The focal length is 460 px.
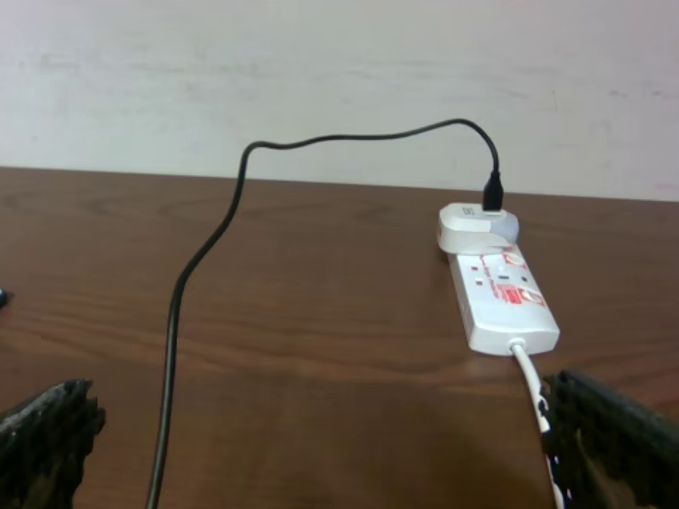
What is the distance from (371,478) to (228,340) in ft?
0.494

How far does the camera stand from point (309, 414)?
294 mm

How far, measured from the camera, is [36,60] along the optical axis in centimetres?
54.9

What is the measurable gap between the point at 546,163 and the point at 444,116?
147mm

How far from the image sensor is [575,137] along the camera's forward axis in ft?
1.911

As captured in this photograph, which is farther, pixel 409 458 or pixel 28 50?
pixel 28 50

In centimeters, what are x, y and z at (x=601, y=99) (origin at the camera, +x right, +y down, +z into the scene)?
(30.8, -18.3, 55.9)

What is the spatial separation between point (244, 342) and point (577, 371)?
24.4 centimetres

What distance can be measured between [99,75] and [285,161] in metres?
0.257

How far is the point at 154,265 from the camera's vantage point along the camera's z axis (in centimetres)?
43.8

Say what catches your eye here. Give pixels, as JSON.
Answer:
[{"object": "white cord", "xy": [531, 378]}]

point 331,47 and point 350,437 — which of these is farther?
point 331,47

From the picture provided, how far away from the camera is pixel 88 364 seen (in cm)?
32.3

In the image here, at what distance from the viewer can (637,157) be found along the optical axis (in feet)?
1.945

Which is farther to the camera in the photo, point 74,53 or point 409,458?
point 74,53

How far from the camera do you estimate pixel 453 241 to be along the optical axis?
42.5 cm

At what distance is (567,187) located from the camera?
2.027ft

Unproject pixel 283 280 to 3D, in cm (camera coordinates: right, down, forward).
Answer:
(-5.2, 2.4, 42.0)
